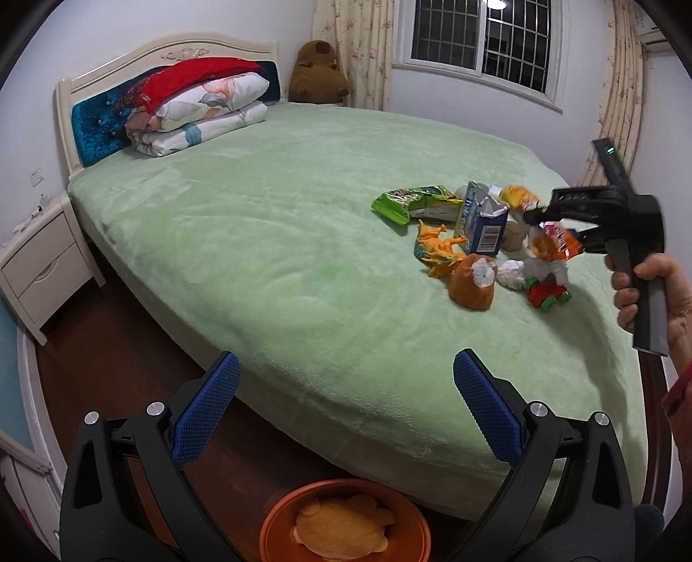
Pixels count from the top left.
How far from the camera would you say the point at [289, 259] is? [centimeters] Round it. around 30 centimeters
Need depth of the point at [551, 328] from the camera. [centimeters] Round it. around 22 centimeters
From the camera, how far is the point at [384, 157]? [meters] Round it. around 0.64 meters
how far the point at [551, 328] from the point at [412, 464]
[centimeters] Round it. around 20 centimeters
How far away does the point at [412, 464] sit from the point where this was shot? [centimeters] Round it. around 20 centimeters
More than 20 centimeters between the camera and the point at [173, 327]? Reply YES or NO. YES
